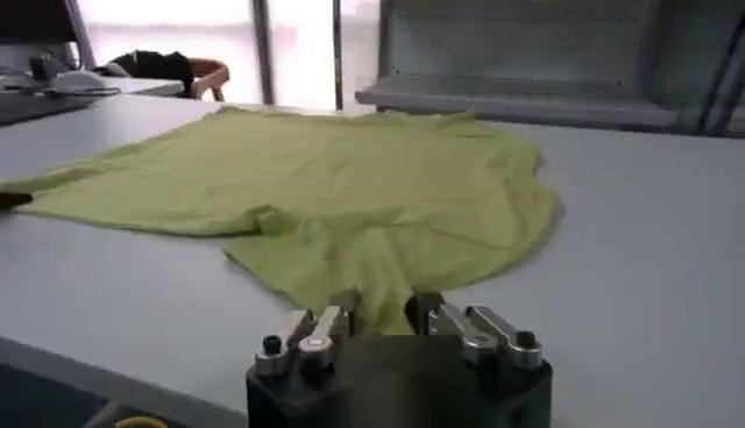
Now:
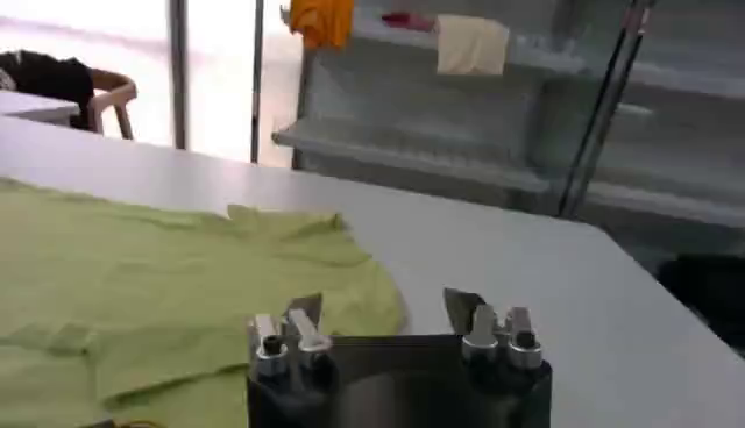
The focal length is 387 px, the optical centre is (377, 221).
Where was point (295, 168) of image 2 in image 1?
hidden
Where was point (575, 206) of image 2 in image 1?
[718, 132]
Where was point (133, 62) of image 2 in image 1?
[224, 48]
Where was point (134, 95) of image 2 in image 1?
[227, 77]
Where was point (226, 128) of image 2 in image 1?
[311, 100]
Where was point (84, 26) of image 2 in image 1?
[181, 20]
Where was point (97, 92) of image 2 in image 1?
[196, 79]
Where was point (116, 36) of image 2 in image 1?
[208, 25]
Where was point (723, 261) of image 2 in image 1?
out of view
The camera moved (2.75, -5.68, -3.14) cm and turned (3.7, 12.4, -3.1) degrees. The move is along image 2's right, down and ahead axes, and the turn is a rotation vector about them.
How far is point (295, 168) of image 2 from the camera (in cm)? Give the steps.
Same point in image 1: hidden, so can't triangulate
Estimated depth ≈ 165.7 cm
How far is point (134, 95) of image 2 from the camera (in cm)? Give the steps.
Same point in image 1: (227, 77)
Lens distortion: small
Corrected for the turn = (227, 77) rotated by (-3.7, -12.4, 3.1) degrees = (134, 79)
Shift in y = 79 − 95 = -16 px
Pixels from centre = 79 − 221 = -142 px
Depth = (focal length × move down − pixels from centre × move ahead) / shift = (387 × (-5.68) − (-142) × (-3.14)) / (-16) = (-2198.16 − 445.88) / (-16) = -2644.04 / (-16) = 165.3 cm
